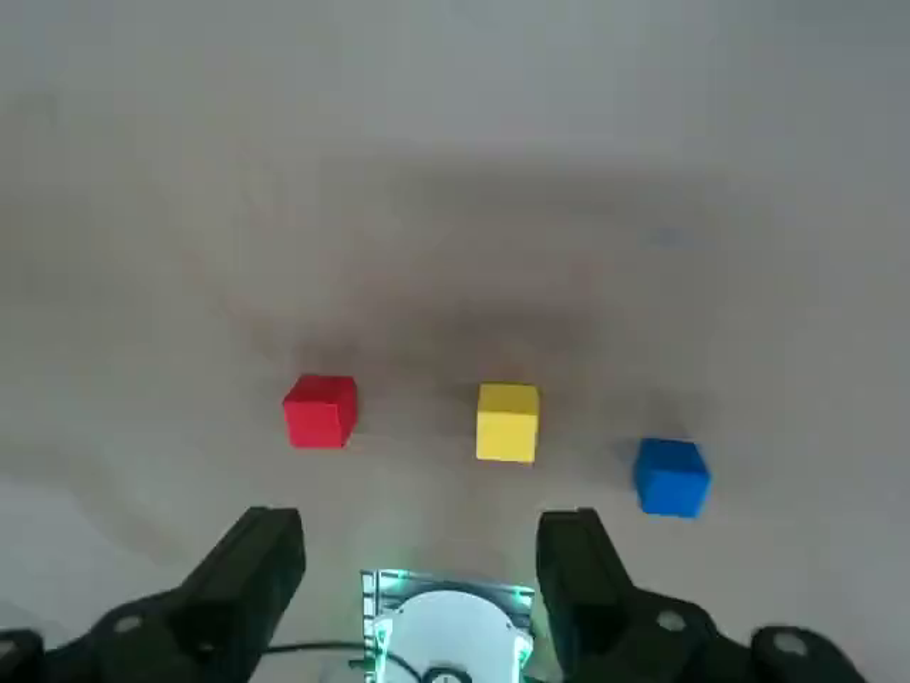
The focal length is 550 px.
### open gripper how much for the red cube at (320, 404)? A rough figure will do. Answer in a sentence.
The span of the red cube at (320, 404) from edge to edge is 6 centimetres.

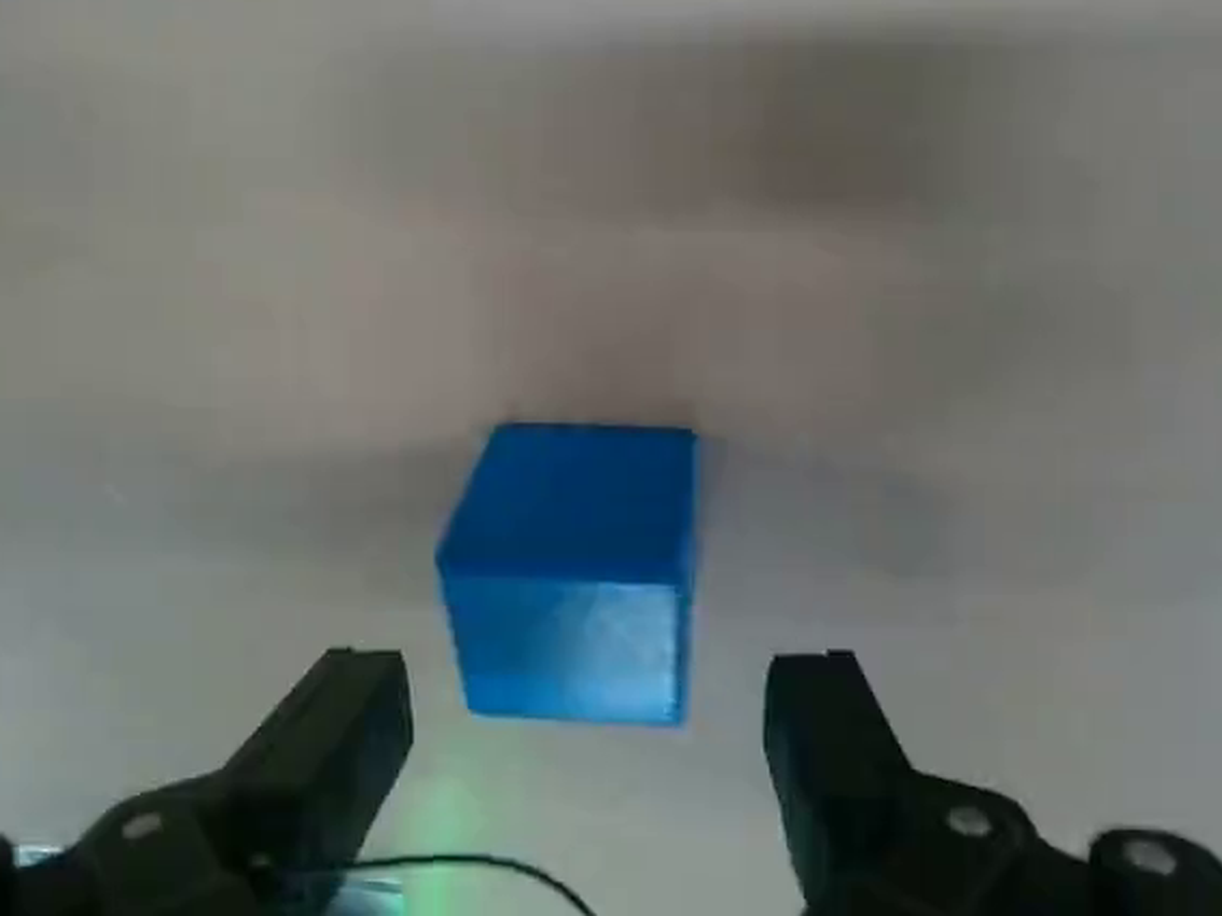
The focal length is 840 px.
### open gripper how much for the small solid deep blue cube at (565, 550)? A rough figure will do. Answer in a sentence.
The span of the small solid deep blue cube at (565, 550) from edge to edge is 5 centimetres.

